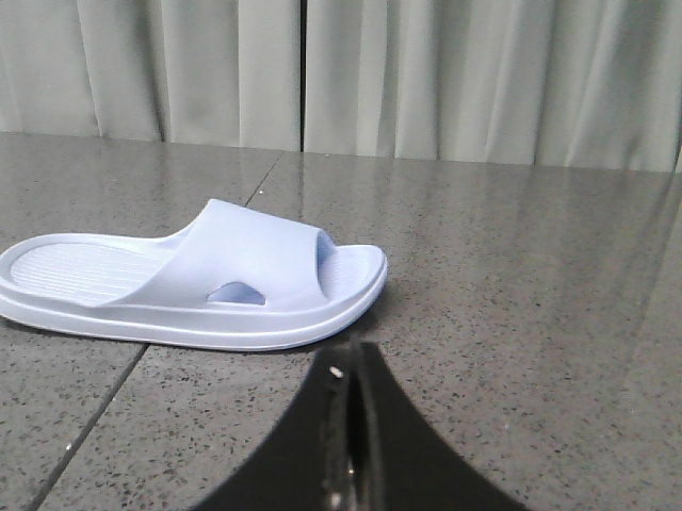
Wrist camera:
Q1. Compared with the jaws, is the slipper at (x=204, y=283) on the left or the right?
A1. Left.

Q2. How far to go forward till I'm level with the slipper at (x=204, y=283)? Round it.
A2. Around 16cm.

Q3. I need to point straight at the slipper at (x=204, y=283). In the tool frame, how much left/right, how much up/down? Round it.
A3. Left by 8cm, down by 5cm.

